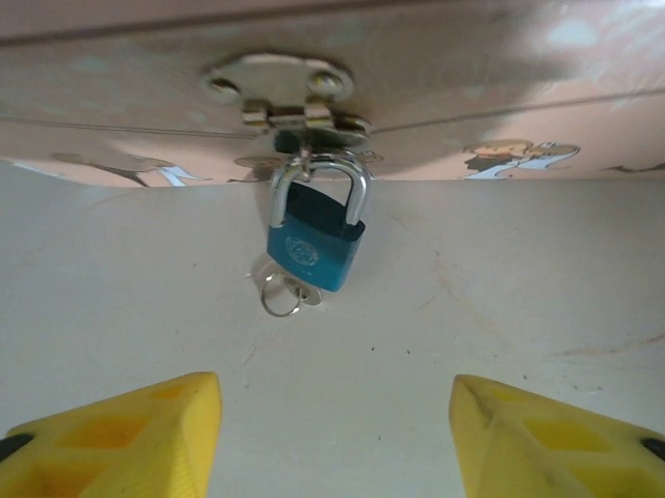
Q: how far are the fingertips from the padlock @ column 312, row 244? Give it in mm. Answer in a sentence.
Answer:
Right now, the padlock @ column 312, row 244 is 36 millimeters from the gripper tips.
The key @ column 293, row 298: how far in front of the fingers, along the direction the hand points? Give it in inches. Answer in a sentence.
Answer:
Ignoring sideways offset, the key @ column 293, row 298 is ahead of the fingertips along the tool axis by 1.8 inches.
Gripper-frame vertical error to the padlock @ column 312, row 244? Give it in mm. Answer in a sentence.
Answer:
In the tool frame, the vertical correction needed to align with the padlock @ column 312, row 244 is 27 millimeters up.
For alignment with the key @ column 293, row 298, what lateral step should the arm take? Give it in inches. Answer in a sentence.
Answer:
Measured sideways from the fingers, the position of the key @ column 293, row 298 is 0.6 inches to the left.
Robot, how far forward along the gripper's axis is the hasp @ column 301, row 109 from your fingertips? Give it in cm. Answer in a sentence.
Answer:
The fingertips would draw even with the hasp @ column 301, row 109 after a forward move of 0.5 centimeters.
